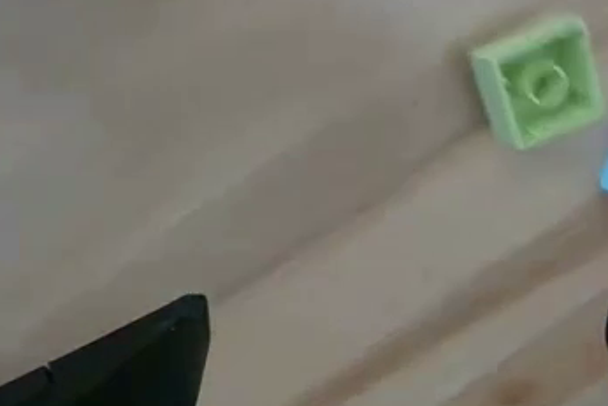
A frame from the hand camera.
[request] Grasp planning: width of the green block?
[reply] 1.4 inches
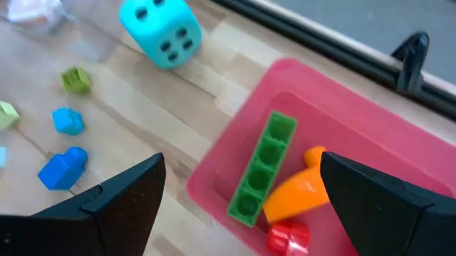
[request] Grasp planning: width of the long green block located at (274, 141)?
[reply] 1.3 inches
